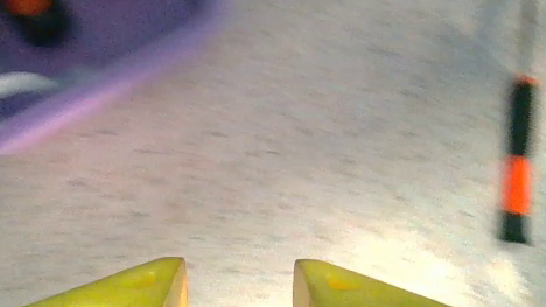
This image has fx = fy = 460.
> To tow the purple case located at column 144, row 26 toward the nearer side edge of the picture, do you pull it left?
Yes
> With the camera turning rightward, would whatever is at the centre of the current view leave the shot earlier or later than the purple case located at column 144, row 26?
Later
